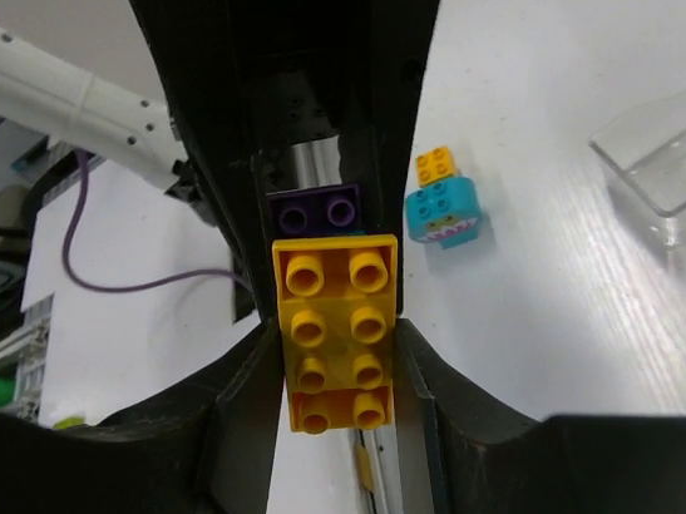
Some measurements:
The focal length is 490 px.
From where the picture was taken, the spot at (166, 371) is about 23.0 inches away.
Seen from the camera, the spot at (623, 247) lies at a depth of 14.0 inches.
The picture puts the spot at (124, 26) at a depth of 26.6 inches.
